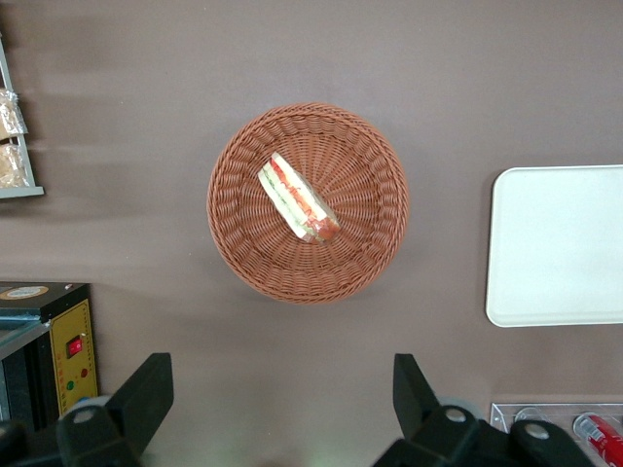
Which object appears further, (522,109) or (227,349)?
(227,349)

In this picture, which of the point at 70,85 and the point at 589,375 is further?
the point at 589,375

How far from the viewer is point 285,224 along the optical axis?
1.951 feet

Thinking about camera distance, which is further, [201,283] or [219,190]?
[201,283]

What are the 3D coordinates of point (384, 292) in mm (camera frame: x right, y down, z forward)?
(118, 90, 630)

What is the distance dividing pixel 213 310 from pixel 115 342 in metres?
0.182

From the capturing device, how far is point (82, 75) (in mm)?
565

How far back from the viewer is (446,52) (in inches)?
22.10

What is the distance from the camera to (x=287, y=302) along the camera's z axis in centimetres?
57.6

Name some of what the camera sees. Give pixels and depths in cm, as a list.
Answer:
- sandwich (297, 199): 49.9 cm
- round reddish-brown wicker basket (235, 234): 58.2 cm
- cream tray (560, 244): 61.6 cm

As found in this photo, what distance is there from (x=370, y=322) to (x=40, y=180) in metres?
0.580

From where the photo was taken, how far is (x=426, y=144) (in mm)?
586

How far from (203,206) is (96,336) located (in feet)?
0.971

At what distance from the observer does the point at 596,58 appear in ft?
1.851

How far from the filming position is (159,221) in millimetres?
606

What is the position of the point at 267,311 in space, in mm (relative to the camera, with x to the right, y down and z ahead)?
(-79, 123, 636)

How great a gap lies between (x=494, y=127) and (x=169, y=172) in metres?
0.510

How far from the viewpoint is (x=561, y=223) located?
0.609 m
